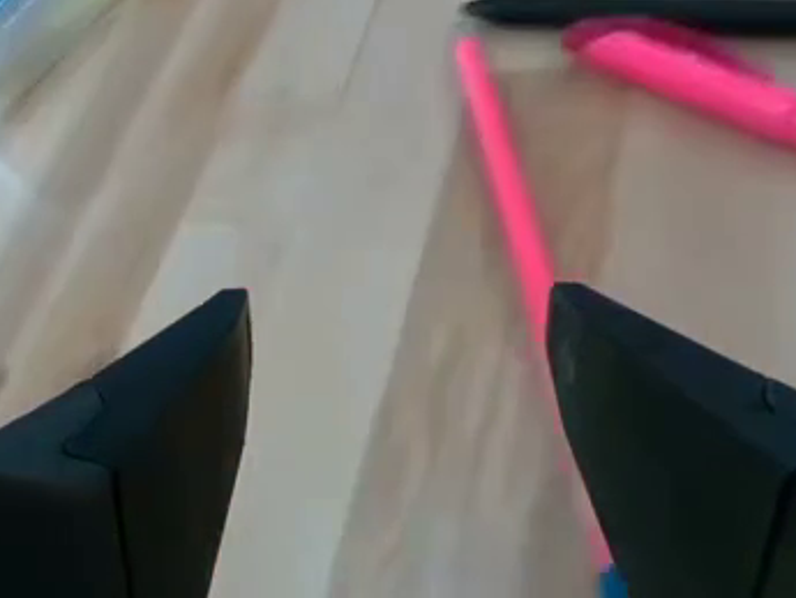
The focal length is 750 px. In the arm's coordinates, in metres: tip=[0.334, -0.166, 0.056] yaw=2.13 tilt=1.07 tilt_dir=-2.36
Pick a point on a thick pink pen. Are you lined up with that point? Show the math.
Thick pink pen: pixel (764, 107)
Spot straight below the gripper: (507, 468)
Offset right in the image ≈ 0.072 m
Offset up in the image ≈ 0.067 m
Image right, in the arm's axes = (cos(yaw), sin(yaw)) = (cos(2.13), sin(2.13)) = (-0.531, 0.848)
Image up, in the arm's axes = (-sin(yaw), cos(yaw)) = (-0.848, -0.531)
Move = offset right × image right + offset up × image up = 0.072 × (-0.531, 0.848) + 0.067 × (-0.848, -0.531) = (-0.095, 0.025) m
Target = tip + move = (0.334, -0.166) + (-0.095, 0.025) = (0.239, -0.141) m
Length of the move = √((-0.095)² + 0.025²) = 0.098 m
Lined up (within 0.02 m)? 0.098 ≥ 0.02, so no
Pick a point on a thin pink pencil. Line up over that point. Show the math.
Thin pink pencil: pixel (483, 100)
Spot straight below the gripper: (507, 468)
Offset right in the image ≈ 0.009 m (measured in the arm's xy plane; from this camera angle, the point appears left of the landing spot)
Offset up in the image ≈ 0.102 m
Image right, in the arm's axes = (cos(yaw), sin(yaw)) = (cos(2.13), sin(2.13)) = (-0.531, 0.848)
Image up, in the arm's axes = (-sin(yaw), cos(yaw)) = (-0.848, -0.531)
Move = offset right × image right + offset up × image up = 0.009 × (-0.531, 0.848) + 0.102 × (-0.848, -0.531) = (-0.091, -0.047) m
Target = tip + move = (0.334, -0.166) + (-0.091, -0.047) = (0.243, -0.213) m
Length of the move = √((-0.091)² + (-0.047)²) = 0.102 m
Lined up already (within 0.02 m)? 0.102 ≥ 0.02, so no
